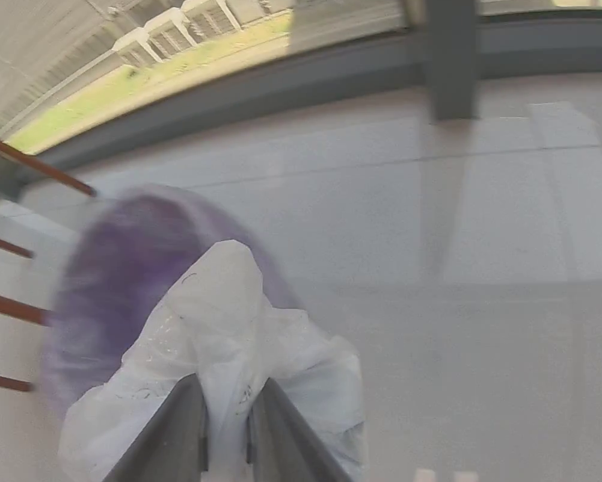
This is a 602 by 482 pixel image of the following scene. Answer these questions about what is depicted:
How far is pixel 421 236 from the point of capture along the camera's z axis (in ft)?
1.338

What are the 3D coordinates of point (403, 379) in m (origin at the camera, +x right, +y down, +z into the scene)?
(0.126, 0.163, 0.359)

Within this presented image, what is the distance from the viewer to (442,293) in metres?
0.377

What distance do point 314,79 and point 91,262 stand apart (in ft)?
1.430

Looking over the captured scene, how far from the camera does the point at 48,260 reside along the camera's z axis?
675mm

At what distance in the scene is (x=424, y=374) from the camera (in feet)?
1.160

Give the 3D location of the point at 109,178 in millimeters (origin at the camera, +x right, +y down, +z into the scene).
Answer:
(-480, -157, 681)

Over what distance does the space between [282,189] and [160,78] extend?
1.327 feet

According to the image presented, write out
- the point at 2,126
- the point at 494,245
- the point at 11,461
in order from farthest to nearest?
1. the point at 2,126
2. the point at 11,461
3. the point at 494,245

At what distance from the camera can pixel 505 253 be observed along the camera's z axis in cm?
36.3

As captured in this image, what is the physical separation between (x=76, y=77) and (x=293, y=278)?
0.701 metres

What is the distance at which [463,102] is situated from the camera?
40.5cm

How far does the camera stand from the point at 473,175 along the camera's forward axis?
0.407 m

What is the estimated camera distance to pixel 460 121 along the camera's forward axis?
1.432 ft

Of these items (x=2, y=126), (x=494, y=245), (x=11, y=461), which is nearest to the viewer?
(x=494, y=245)

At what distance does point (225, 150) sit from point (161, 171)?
0.164m

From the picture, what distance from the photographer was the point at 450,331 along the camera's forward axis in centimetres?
36.0

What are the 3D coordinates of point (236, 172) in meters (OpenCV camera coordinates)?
(-0.114, -0.123, 0.542)

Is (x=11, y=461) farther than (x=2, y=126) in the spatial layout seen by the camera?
No

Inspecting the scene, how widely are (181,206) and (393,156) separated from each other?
33.4cm

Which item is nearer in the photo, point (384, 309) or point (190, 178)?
point (384, 309)

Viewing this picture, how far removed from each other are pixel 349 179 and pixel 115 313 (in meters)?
0.363
